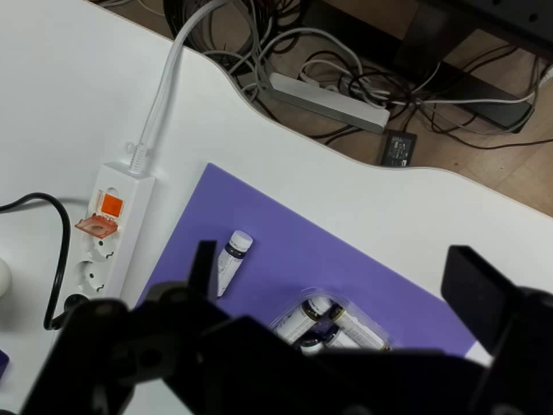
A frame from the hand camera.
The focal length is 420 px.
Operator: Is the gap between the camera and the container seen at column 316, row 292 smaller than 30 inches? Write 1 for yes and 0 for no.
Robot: 1
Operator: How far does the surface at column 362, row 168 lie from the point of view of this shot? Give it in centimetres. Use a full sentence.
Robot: Seen from the camera, the surface at column 362, row 168 lies at a depth of 42.4 centimetres.
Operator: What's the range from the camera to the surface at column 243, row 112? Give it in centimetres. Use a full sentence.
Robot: The surface at column 243, row 112 appears at a camera distance of 43.6 centimetres.
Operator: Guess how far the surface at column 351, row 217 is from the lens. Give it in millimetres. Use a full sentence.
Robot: The z-distance from the camera to the surface at column 351, row 217 is 433 millimetres.
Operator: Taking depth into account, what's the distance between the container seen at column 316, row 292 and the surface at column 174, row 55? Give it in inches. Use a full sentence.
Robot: The distance separating the container seen at column 316, row 292 and the surface at column 174, row 55 is roughly 11.3 inches.
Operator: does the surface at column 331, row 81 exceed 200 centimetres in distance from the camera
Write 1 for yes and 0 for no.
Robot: 0
